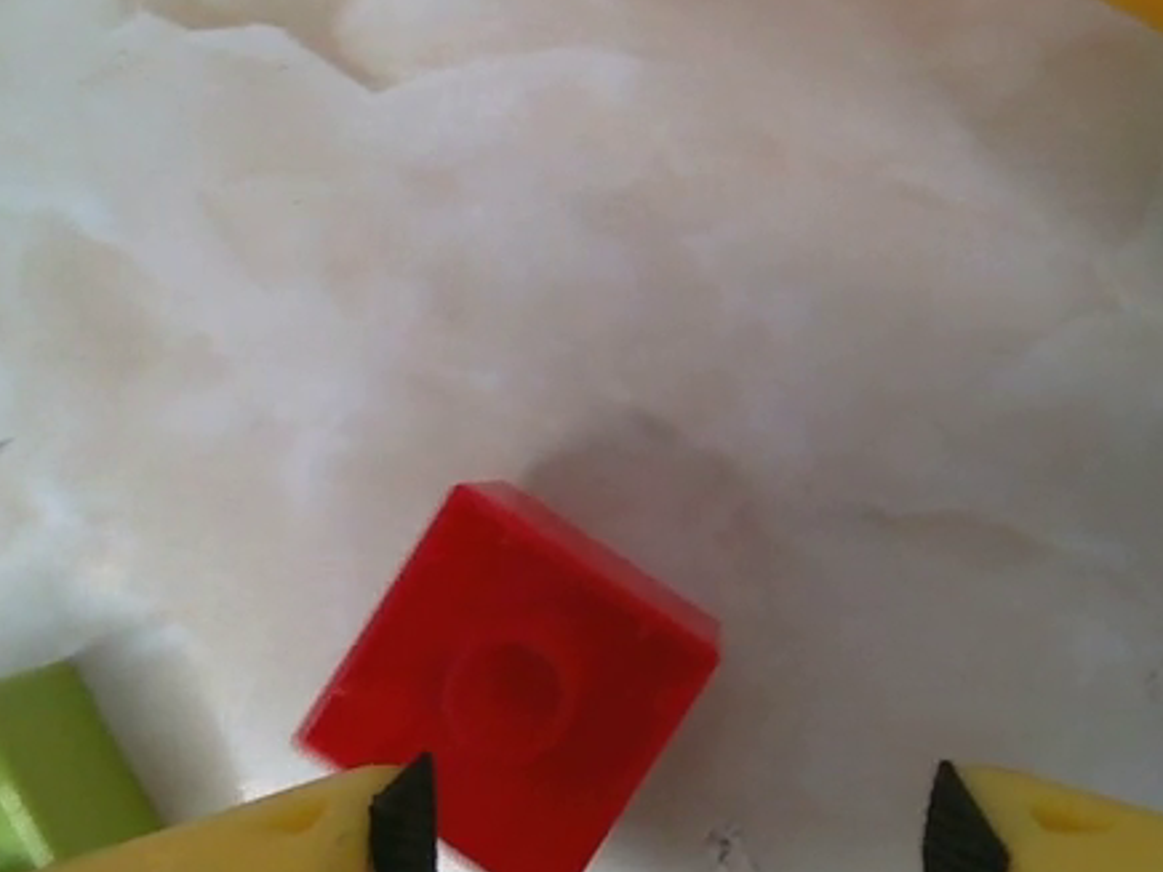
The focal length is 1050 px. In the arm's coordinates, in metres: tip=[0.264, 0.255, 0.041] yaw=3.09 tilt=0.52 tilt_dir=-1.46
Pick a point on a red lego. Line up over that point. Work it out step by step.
Red lego: at (513, 692)
Where the gripper would land: (702, 734)
Gap right in the image ≈ -0.018 m
Gap up in the image ≈ 0.009 m
Image right, in the arm's axes = (cos(yaw), sin(yaw)) = (cos(3.09), sin(3.09)) = (-0.999, 0.052)
Image up, in the arm's axes = (-sin(yaw), cos(yaw)) = (-0.052, -0.999)
Move = gap right * image right + gap up * image up = -0.018 * (-0.999, 0.052) + 0.009 * (-0.052, -0.999) = (0.018, -0.010) m
Goal = tip + move = (0.264, 0.255) + (0.018, -0.010) = (0.282, 0.245) m
Length of the move = sqrt(0.018^2 + (-0.010)^2) = 0.021 m
Lined up already (within 0.02 m)? 0.021 >= 0.02, so no
